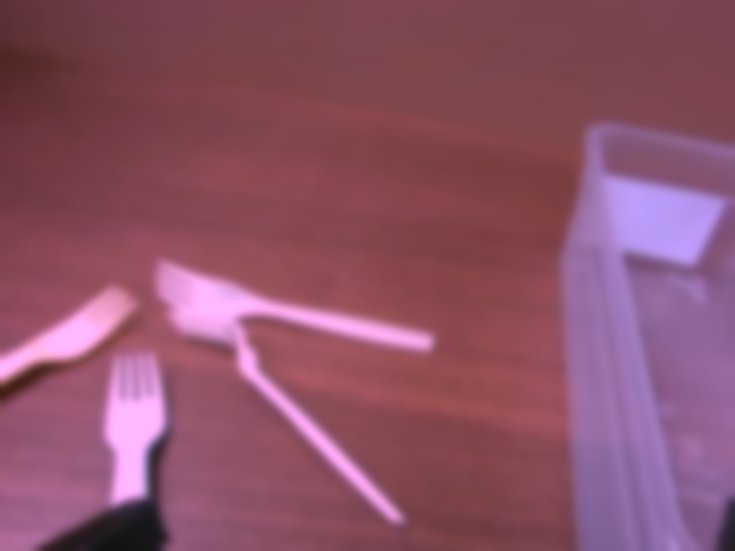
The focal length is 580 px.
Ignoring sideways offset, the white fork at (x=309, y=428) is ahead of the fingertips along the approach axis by 6.3 inches.
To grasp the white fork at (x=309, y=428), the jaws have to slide left.
